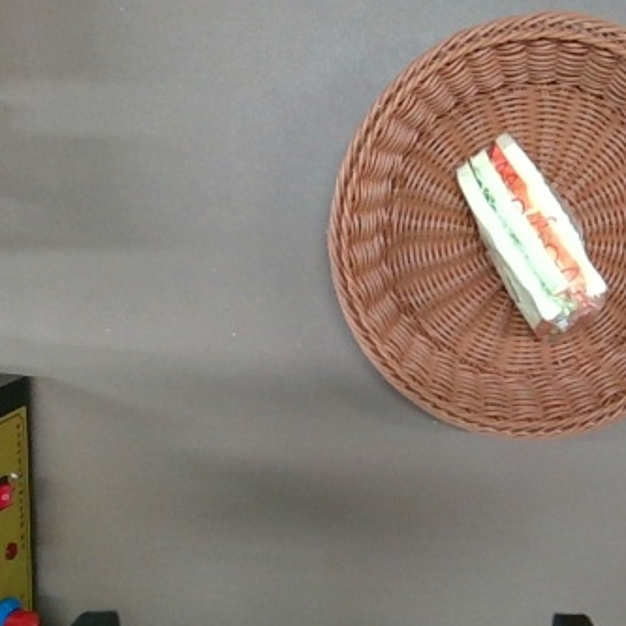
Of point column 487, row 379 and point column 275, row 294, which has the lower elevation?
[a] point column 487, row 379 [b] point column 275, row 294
b

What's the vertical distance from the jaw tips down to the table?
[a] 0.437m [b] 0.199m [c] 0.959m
a

